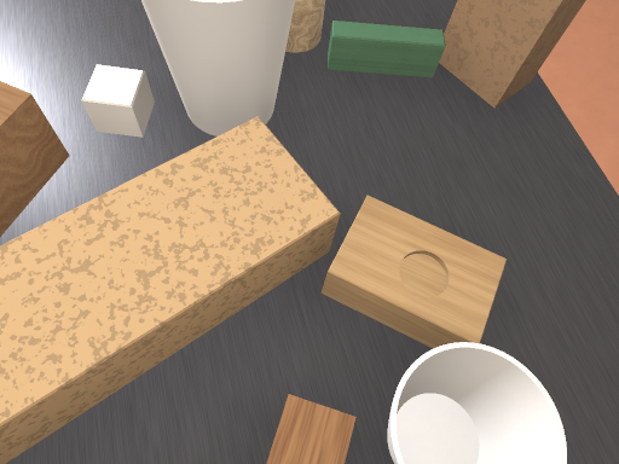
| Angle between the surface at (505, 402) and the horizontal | 78 deg |
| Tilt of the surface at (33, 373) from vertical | 90 deg |
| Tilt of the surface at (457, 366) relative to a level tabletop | 78 deg |
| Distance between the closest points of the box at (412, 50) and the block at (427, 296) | 0.118 m |
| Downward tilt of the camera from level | 63 deg |
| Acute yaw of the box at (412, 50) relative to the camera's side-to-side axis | 1 deg |
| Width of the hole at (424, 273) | 0.025 m |
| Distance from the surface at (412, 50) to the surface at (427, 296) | 0.171 m |
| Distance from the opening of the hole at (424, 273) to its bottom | 0.004 m |
